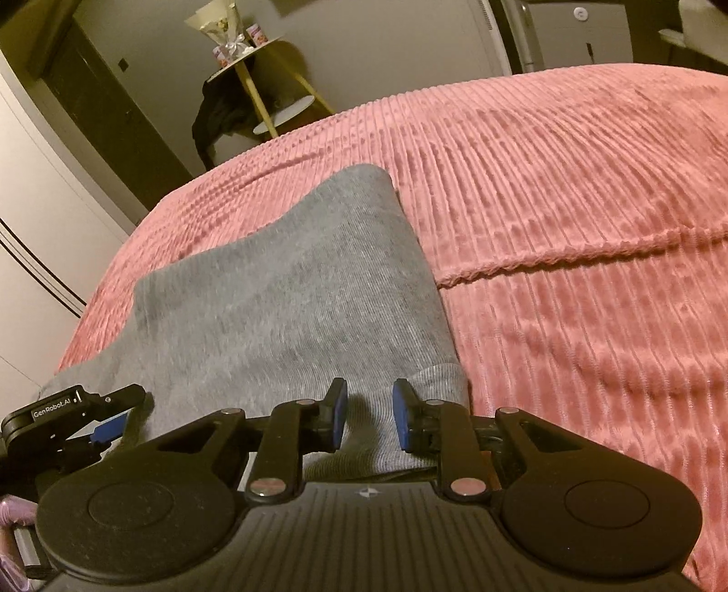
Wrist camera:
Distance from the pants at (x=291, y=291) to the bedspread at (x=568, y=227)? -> 0.191 metres
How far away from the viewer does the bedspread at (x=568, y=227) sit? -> 0.194 metres
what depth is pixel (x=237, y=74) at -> 1.448 metres
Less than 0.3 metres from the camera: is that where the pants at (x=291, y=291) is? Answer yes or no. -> yes
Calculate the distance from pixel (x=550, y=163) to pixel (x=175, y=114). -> 2.597 metres
